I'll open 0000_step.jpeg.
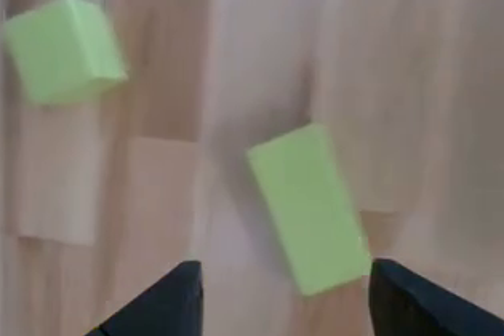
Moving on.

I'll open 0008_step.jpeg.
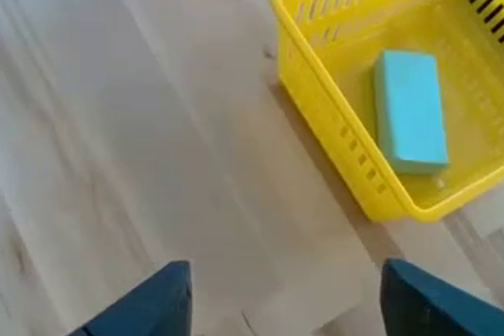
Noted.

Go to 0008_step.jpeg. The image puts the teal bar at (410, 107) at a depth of 0.25 meters.
